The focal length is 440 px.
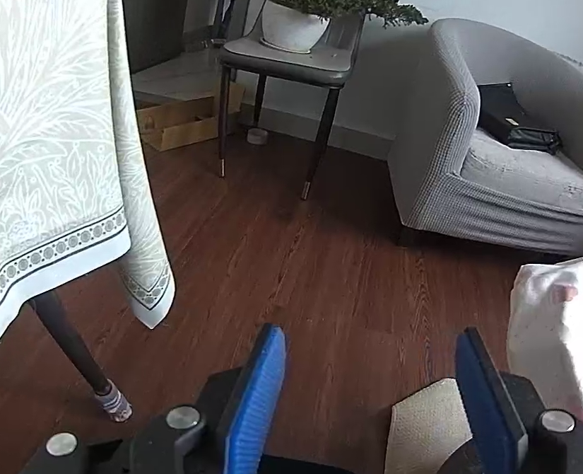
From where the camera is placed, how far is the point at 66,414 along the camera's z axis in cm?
70.9

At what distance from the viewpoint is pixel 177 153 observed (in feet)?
5.219

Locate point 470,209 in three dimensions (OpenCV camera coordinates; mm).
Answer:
(496, -76, 1137)

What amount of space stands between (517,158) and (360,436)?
0.863 meters

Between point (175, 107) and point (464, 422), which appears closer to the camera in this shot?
point (464, 422)

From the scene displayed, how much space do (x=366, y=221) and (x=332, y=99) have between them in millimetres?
410

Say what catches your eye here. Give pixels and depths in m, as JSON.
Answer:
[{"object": "grey armchair", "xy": [514, 152], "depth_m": 1.137}, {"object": "potted plant", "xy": [317, 18], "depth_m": 1.244}, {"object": "beige rug", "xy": [422, 428], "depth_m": 0.781}]

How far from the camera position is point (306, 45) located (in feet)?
4.418

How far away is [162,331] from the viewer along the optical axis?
0.926 m

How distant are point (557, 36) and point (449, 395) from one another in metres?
1.423

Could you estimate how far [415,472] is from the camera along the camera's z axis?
2.316 ft

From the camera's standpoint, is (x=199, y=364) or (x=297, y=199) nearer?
(x=199, y=364)

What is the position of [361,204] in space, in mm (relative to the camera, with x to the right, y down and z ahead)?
(241, -111, 1489)

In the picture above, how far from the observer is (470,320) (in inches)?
42.64

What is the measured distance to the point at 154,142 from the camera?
5.206 feet

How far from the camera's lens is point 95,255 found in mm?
408

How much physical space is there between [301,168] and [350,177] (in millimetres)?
188

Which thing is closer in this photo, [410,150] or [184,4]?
[410,150]
